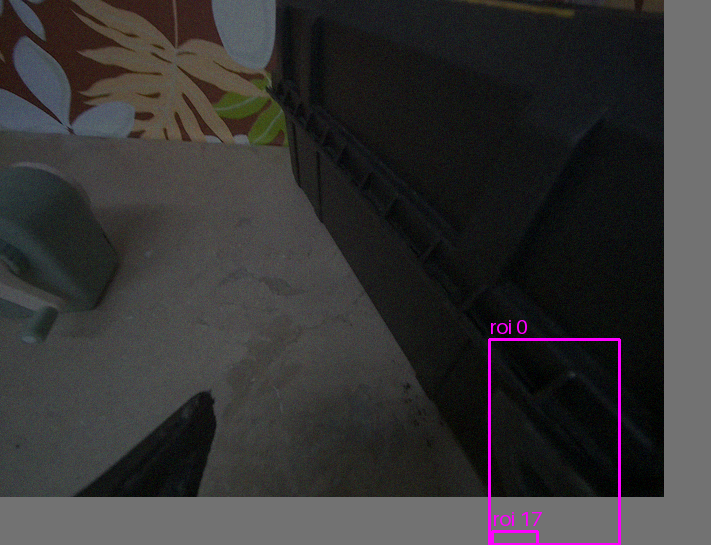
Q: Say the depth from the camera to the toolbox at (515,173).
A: 7.8 cm
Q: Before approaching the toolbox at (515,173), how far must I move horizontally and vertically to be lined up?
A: 4.5 cm to the right / 7.1 cm up
